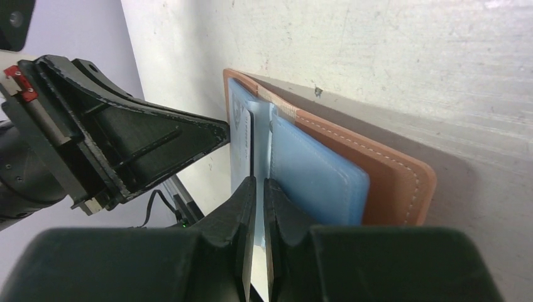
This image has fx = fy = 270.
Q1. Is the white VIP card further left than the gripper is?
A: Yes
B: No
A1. A

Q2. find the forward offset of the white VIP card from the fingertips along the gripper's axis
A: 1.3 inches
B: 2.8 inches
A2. A

